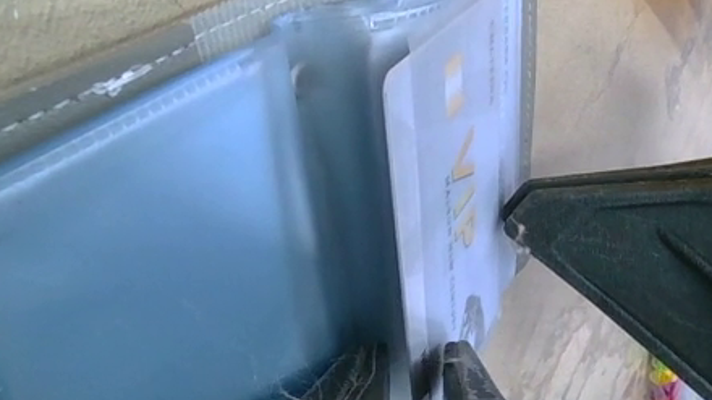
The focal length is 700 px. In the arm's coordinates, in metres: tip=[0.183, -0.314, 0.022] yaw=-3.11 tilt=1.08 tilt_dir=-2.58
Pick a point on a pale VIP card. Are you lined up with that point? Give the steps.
Pale VIP card: at (450, 94)
Going straight down, the gripper lands at: (412, 357)
Offset right in the image ≈ 0.007 m
Offset up in the image ≈ 0.055 m
Image right, in the arm's axes = (cos(yaw), sin(yaw)) = (cos(-3.11), sin(-3.11)) = (-1.000, -0.032)
Image up, in the arm's axes = (-sin(yaw), cos(yaw)) = (0.032, -1.000)
Move = offset right × image right + offset up × image up = 0.007 × (-1.000, -0.032) + 0.055 × (0.032, -1.000) = (-0.005, -0.055) m
New position = tip + move = (0.183, -0.314) + (-0.005, -0.055) = (0.178, -0.369) m
Distance to move = √((-0.005)² + (-0.055)²) = 0.055 m
Lined up (within 0.02 m)? 0.055 ≥ 0.02, so no
